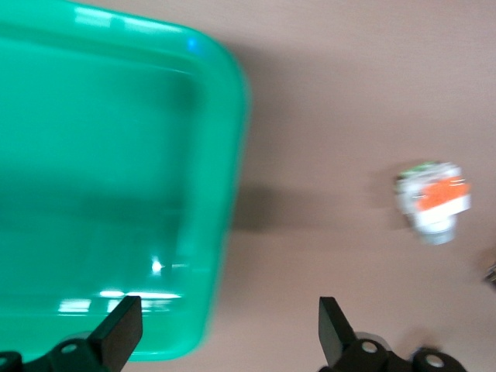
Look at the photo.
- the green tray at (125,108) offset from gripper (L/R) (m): left 0.07
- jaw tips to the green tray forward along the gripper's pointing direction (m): 0.03
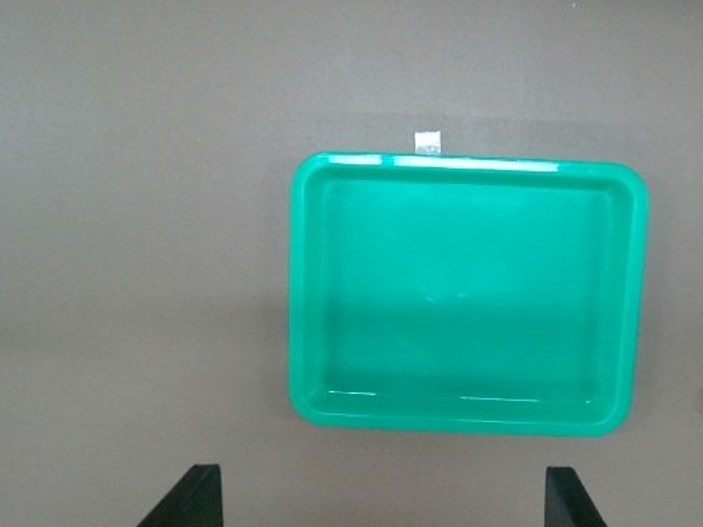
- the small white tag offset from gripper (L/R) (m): right 0.02
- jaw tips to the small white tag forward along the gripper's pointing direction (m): 0.38
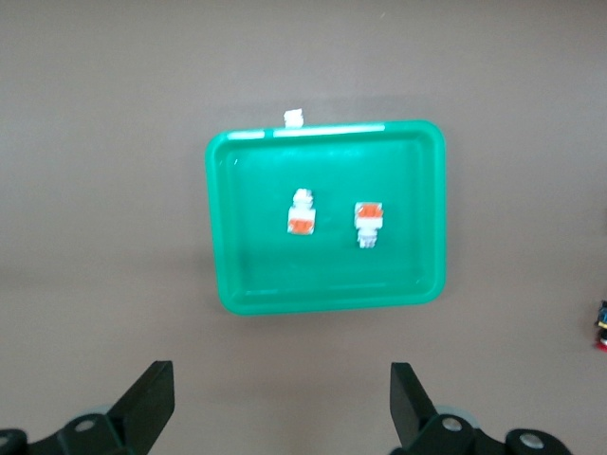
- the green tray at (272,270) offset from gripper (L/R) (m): left 0.04
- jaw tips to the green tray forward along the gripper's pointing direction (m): 0.39
